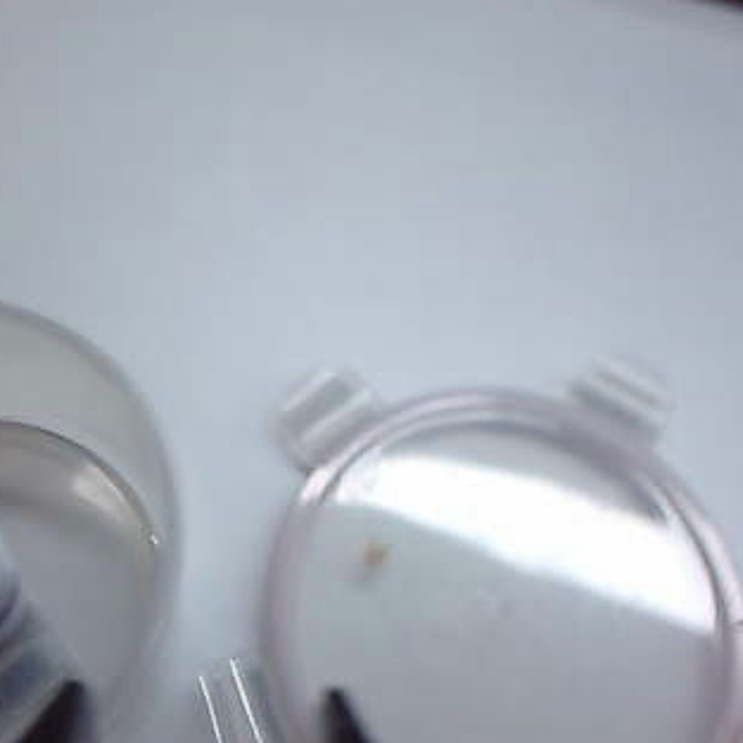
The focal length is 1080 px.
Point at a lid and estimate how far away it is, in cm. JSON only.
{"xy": [502, 575], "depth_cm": 36.2}
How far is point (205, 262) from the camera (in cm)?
42.7
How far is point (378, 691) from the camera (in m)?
0.342
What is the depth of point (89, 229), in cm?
43.4
